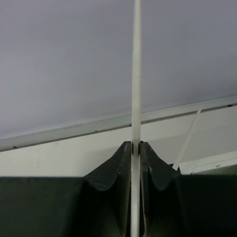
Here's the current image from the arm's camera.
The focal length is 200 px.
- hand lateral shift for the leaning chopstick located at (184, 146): 3.6 inches to the right
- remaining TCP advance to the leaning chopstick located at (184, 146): 4.7 inches
